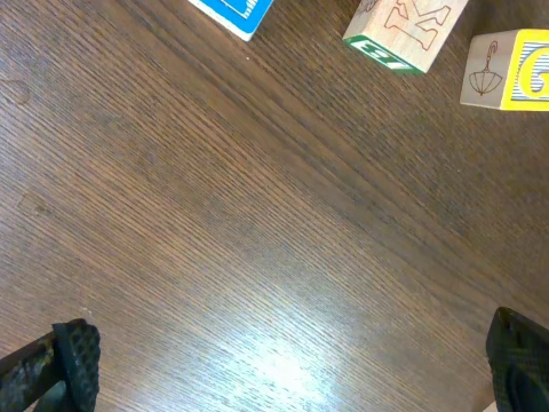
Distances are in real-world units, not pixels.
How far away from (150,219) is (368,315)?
0.132 m

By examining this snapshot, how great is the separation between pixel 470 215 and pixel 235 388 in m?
0.169

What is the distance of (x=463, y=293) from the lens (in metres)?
0.215

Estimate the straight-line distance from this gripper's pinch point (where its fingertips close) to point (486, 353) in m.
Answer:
0.050

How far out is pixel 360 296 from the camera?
0.686 ft

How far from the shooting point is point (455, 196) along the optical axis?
19.4 cm

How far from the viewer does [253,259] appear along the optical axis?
7.67 inches

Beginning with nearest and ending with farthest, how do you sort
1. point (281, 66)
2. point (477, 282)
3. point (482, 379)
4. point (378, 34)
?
point (378, 34)
point (281, 66)
point (477, 282)
point (482, 379)

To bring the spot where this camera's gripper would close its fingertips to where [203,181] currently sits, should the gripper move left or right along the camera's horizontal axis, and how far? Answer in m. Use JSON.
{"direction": "left", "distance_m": 0.035}

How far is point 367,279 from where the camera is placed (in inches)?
8.10

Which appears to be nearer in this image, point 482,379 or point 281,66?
point 281,66

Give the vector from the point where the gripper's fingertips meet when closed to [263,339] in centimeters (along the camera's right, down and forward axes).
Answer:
(-0.7, 4.2, 11.8)

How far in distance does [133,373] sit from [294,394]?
9.7cm

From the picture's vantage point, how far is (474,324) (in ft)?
0.733

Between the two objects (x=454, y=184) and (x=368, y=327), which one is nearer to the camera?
(x=454, y=184)

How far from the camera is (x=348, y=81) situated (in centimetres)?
16.9

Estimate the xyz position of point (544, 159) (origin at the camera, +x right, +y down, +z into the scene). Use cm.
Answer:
(14.3, -2.5, 19.2)

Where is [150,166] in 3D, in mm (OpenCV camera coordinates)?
(-58, -18, 174)

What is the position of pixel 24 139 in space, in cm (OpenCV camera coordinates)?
(-11.0, -3.0, 16.5)

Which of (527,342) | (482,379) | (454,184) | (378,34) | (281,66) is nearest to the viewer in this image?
(527,342)

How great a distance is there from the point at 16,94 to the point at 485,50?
20.1cm

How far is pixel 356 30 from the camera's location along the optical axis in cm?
14.6

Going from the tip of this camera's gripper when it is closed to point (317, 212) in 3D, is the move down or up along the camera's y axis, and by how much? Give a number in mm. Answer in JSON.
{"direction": "up", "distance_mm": 31}

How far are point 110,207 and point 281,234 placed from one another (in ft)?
0.277

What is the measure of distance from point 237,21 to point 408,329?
19.0 cm

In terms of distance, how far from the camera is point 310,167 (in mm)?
181
